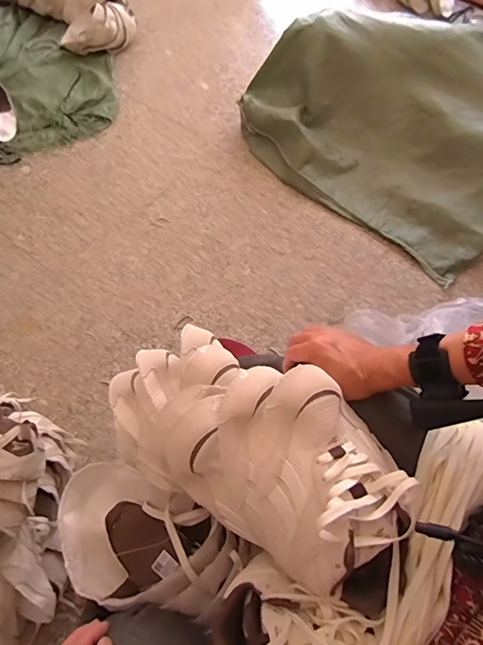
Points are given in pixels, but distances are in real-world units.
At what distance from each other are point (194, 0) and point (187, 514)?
173.3cm

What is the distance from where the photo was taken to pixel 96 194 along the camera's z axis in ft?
3.782

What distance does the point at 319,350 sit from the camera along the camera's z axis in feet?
1.509

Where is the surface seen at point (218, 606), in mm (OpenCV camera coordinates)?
(-23, 281, 412)

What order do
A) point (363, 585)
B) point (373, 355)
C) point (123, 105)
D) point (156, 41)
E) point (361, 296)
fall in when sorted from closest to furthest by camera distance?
point (363, 585), point (373, 355), point (361, 296), point (123, 105), point (156, 41)

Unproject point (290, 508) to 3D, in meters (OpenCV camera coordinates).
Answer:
(0.043, 0.166, 0.371)

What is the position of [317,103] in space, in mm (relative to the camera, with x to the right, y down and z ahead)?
(207, -597, 1135)

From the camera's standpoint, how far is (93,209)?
1.134m

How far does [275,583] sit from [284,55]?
3.927 ft

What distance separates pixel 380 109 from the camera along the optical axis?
110.6 cm

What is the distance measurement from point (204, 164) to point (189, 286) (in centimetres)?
40.1

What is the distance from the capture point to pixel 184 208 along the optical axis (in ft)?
3.741

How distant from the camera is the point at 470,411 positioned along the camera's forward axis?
0.402 m

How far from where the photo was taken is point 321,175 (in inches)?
43.63

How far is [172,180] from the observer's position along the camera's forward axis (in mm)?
1176

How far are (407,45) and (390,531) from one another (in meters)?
1.159

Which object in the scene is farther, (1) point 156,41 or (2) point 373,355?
(1) point 156,41

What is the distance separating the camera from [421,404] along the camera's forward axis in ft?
1.361

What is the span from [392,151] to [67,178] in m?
0.896

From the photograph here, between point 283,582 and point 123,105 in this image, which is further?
point 123,105

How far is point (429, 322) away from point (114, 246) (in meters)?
0.796

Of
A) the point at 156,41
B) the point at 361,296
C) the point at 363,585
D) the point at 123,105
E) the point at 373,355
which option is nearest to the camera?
the point at 363,585
